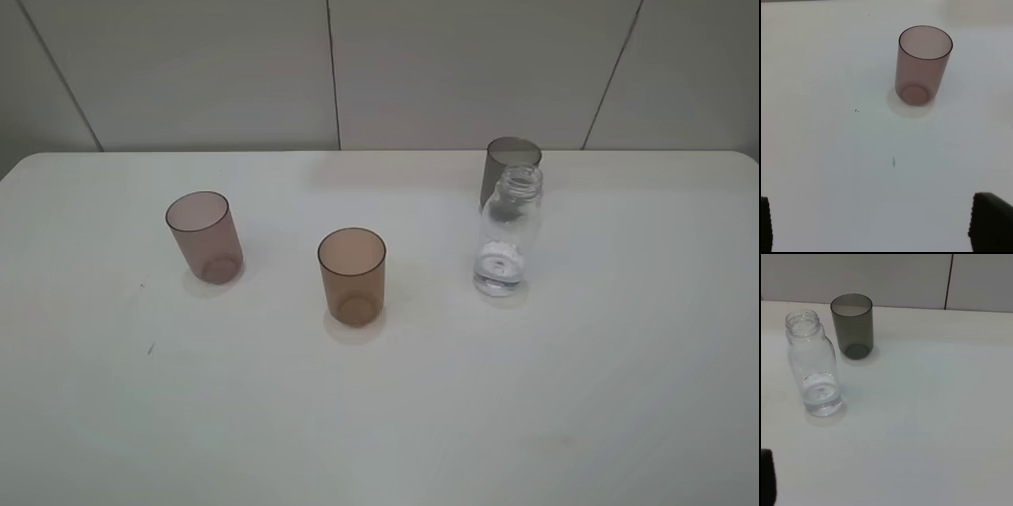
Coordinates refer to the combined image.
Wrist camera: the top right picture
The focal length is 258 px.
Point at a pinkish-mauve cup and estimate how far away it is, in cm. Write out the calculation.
Location: (923, 65)
Edge pixels: (905, 103), (931, 26)
Span in pixels = sqrt((931 - 905)^2 + (103 - 26)^2) = 81 px
True span ≈ 13.3 cm
Distance = focal length * true span / span in pixels = 258 * 13.3 / 81 = 42.4 cm
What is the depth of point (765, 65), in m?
0.537
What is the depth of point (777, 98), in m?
0.479
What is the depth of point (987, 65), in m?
0.520
